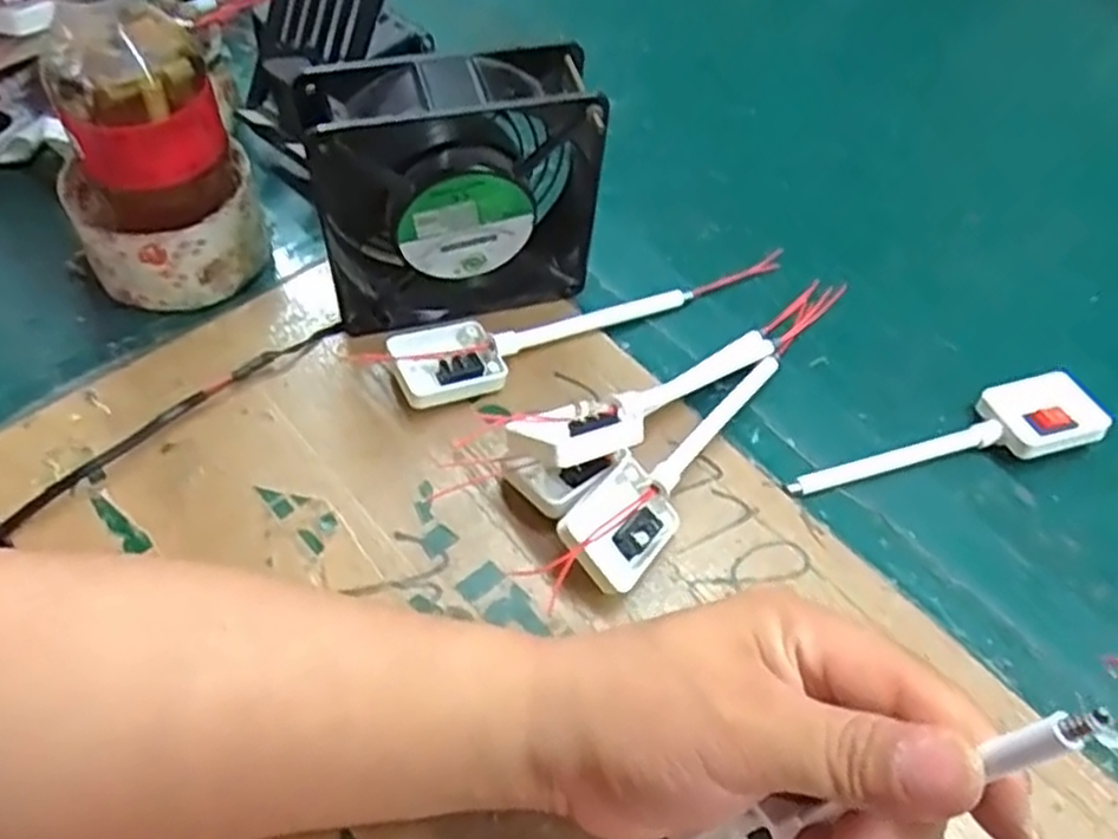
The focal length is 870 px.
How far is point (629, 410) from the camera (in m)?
0.390
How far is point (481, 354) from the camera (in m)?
0.412
